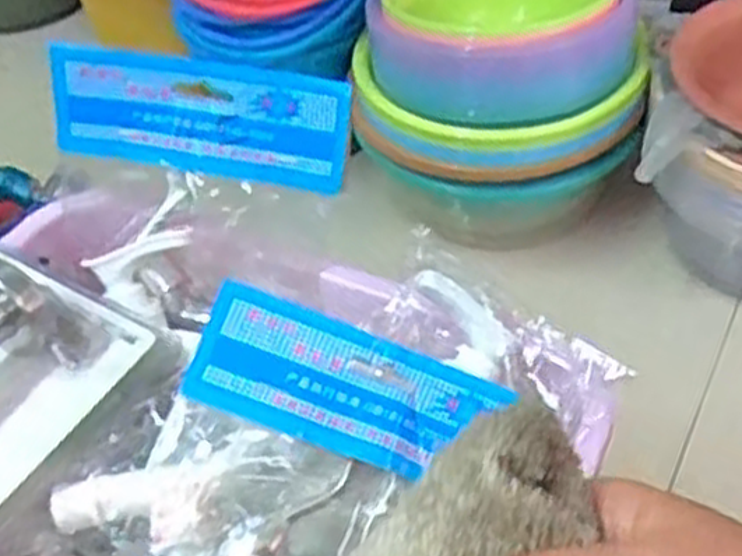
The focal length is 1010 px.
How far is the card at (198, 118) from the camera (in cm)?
45.6
